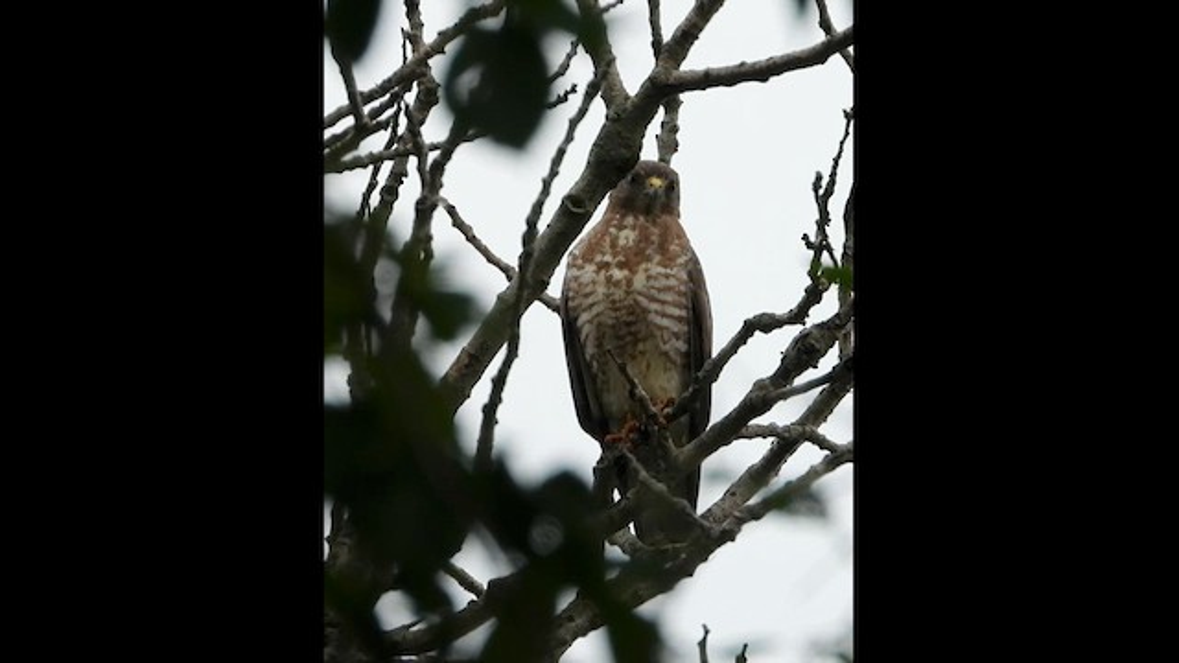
object width the thick branch at pixel (758, 67) ... 2 centimetres
